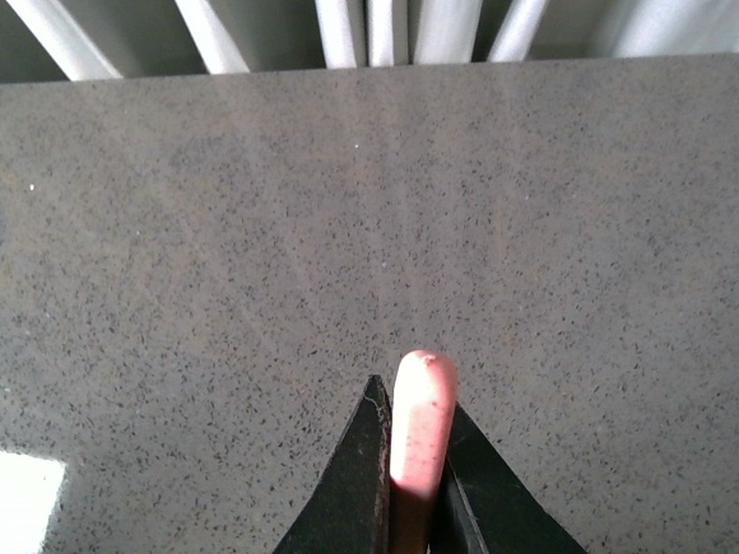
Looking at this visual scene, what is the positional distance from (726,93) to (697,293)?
0.164 meters

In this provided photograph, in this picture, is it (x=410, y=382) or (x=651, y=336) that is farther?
(x=651, y=336)

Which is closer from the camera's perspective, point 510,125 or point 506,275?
point 506,275

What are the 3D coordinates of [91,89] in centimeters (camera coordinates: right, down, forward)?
(-23.3, -15.7, 41.8)

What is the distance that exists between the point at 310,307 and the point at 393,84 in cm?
19.2

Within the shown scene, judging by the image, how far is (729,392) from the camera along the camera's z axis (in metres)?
0.262

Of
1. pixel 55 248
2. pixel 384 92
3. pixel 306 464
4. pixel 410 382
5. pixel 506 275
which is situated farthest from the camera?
pixel 384 92

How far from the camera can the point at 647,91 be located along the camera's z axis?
36.1cm

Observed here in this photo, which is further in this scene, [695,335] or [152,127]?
[152,127]

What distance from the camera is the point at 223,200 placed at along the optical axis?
1.150 ft

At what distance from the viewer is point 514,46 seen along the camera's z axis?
0.374 m

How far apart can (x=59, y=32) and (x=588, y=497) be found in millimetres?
471

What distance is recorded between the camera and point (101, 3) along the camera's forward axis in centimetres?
37.7

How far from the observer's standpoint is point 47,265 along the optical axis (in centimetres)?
33.9

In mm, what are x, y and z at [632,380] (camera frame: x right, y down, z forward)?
(139, 55, 269)

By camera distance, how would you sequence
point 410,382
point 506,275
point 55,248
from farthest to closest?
point 55,248
point 506,275
point 410,382

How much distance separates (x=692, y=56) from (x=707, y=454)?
286 mm

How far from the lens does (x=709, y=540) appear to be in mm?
232

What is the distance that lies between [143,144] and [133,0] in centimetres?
11.6

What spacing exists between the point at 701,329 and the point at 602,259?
64 millimetres

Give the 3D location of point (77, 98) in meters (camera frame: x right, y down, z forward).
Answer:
(-0.243, -0.148, 0.414)

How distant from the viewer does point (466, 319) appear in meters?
0.294

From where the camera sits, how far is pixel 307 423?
0.899ft
